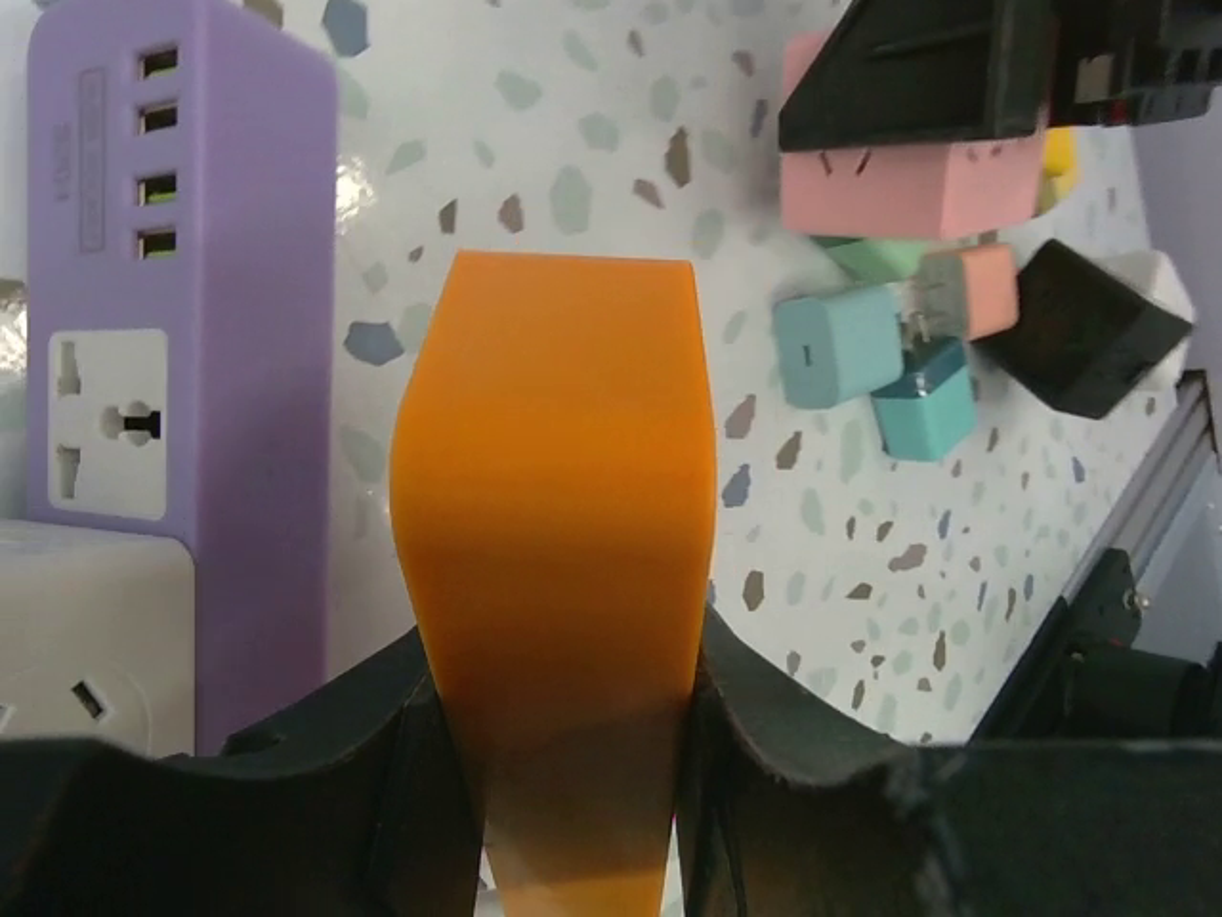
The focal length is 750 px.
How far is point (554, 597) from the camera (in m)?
0.078
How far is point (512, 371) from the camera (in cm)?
7.6
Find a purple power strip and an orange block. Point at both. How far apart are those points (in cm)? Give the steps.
Purple power strip: at (149, 90), depth ~ 12.7 cm
Orange block: at (554, 476), depth ~ 7.1 cm
Difference in the image plane ~ 10.0 cm
Depth difference = 12.7 - 7.1 = 5.6 cm
Straight-line distance = sqrt(difference in the image plane**2 + depth difference**2) = sqrt(10.0**2 + 5.6**2) = 11.5 cm
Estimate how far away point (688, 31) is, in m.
0.258
